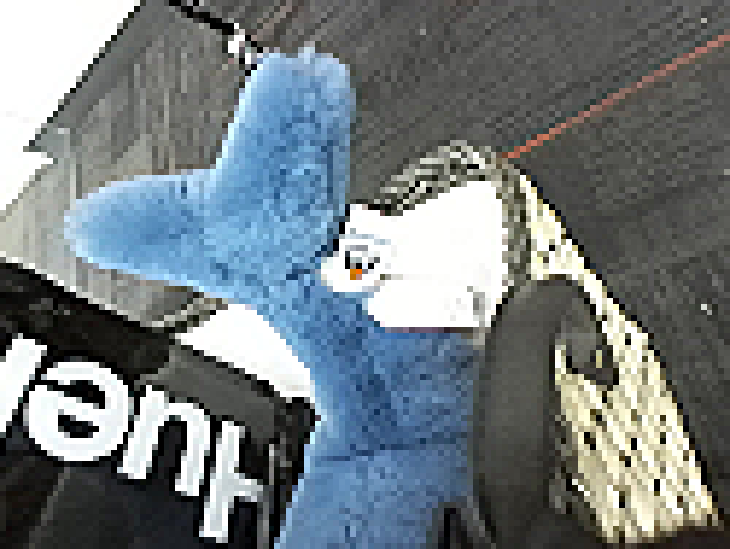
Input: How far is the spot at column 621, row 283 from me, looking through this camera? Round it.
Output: about 0.66 m
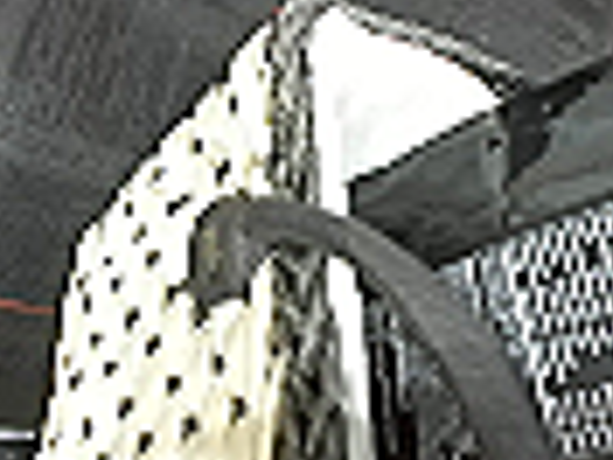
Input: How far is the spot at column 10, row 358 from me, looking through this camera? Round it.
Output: about 0.67 m
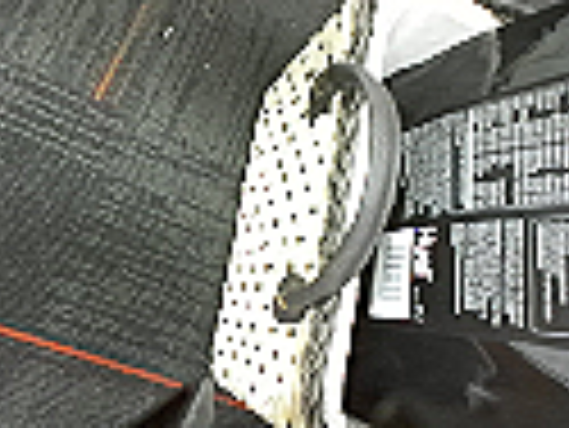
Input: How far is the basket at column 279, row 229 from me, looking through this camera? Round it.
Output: about 0.28 m
